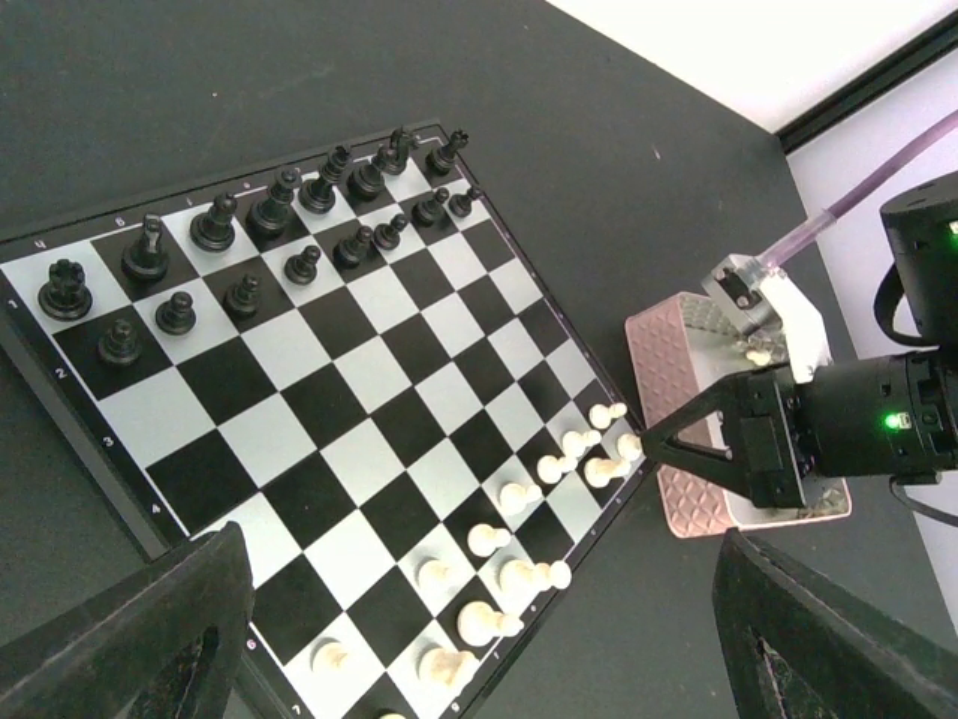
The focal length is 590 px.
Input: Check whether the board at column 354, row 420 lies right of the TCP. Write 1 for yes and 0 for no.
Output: 0
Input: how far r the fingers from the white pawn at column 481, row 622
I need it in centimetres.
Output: 19.8 cm.
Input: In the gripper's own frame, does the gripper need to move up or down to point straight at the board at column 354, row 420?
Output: For pointing at the board at column 354, row 420, the required vertical shift in the end effector's frame is down.
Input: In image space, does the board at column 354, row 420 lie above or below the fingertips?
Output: In the picture, the board at column 354, row 420 is above the fingertips.
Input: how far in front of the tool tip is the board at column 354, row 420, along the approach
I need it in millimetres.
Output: About 172 mm along the axis.
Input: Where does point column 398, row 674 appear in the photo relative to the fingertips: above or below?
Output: In the photo, point column 398, row 674 is below the fingertips.
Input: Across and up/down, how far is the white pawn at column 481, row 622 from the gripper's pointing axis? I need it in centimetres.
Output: Go 0.3 cm to the left and 15.6 cm down.
